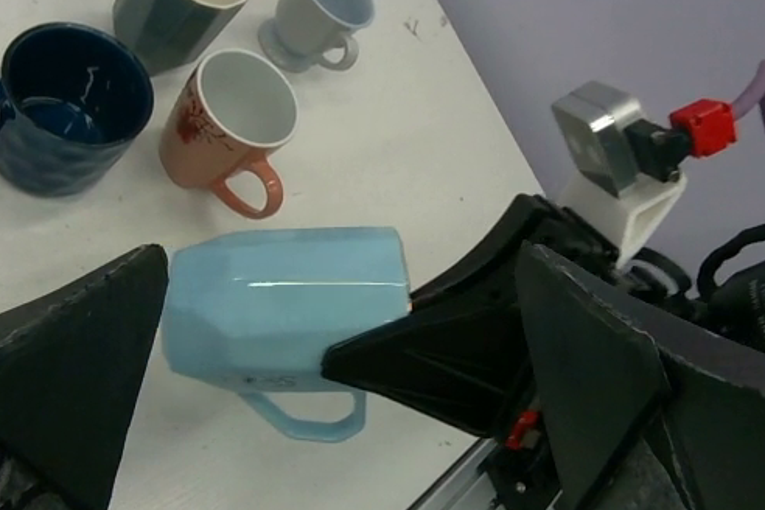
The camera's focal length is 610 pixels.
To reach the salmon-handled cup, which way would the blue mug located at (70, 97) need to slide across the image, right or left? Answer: Right
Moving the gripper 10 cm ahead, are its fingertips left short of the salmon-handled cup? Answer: Yes
